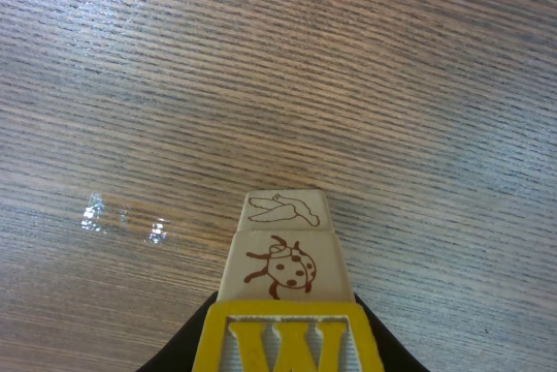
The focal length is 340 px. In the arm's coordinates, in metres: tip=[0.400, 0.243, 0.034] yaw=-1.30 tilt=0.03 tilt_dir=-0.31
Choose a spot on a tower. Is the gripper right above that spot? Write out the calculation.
Tower: pixel (284, 270)
Spot straight below the gripper: (284, 230)
Offset right in the image ≈ 0.000 m
Offset up in the image ≈ 0.022 m (measured parallel to the ground, though from here the point appears below the landing spot)
Image right, in the arm's axes = (cos(yaw), sin(yaw)) = (cos(-1.30), sin(-1.30)) = (0.267, -0.964)
Image up, in the arm's axes = (-sin(yaw), cos(yaw)) = (0.964, 0.267)
Move = offset right * image right + offset up * image up = 0.000 * (0.267, -0.964) + 0.022 * (0.964, 0.267) = (0.021, 0.006) m
Target = tip + move = (0.400, 0.243) + (0.021, 0.006) = (0.421, 0.249) m
Distance to move = sqrt(0.021^2 + 0.006^2) = 0.022 m
Lined up (within 0.02 m)? 0.022 >= 0.02, so no
